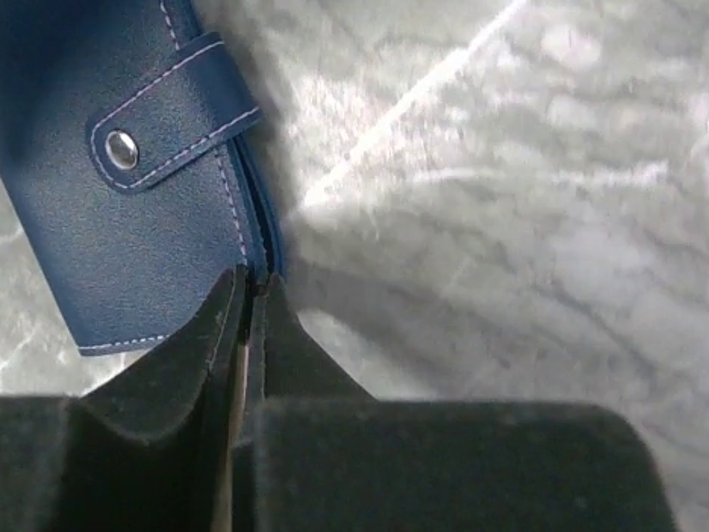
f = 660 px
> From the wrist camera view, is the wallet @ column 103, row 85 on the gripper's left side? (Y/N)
Y
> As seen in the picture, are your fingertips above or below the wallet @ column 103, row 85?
below
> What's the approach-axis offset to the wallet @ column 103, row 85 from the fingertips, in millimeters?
38
